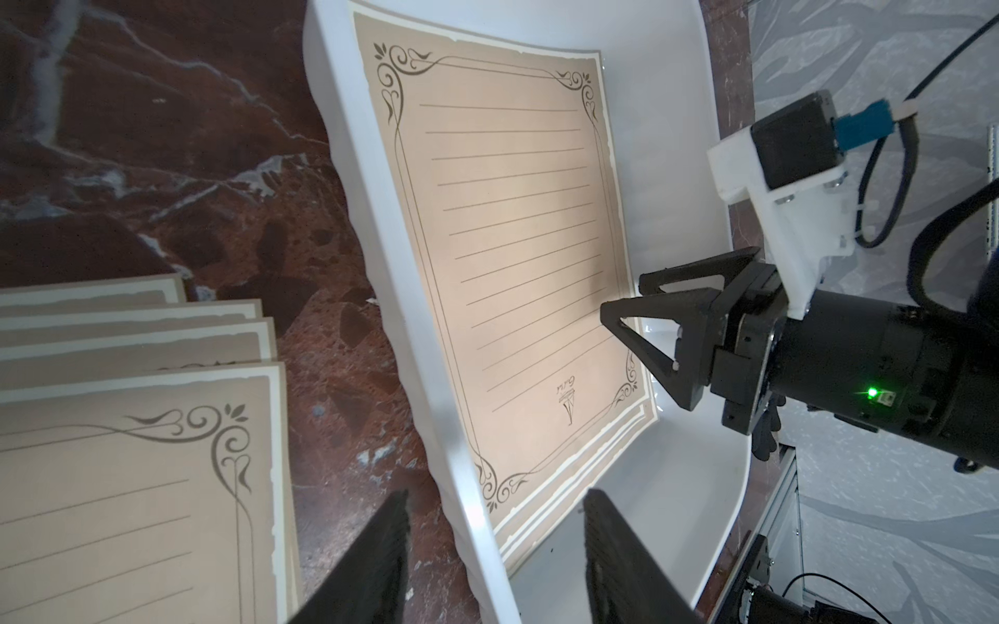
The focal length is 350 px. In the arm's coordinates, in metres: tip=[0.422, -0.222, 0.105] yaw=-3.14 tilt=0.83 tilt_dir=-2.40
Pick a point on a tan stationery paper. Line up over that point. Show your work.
Tan stationery paper: pixel (490, 113)
Going straight down, the gripper lands at: (463, 486)
Error right in the image: about 0.057 m
Error up in the image: about 0.161 m
Image right, in the arm's axes = (cos(yaw), sin(yaw)) = (cos(-3.14), sin(-3.14)) = (-1.000, -0.002)
Image up, in the arm's axes = (-sin(yaw), cos(yaw)) = (0.002, -1.000)
Move = error right * image right + error up * image up = 0.057 * (-1.000, -0.002) + 0.161 * (0.002, -1.000) = (-0.057, -0.161) m
Target = tip + move = (0.422, -0.222) + (-0.057, -0.161) = (0.365, -0.383) m
Distance to move = sqrt((-0.057)^2 + (-0.161)^2) = 0.171 m
Lined up already (within 0.02 m)? 0.171 >= 0.02, so no
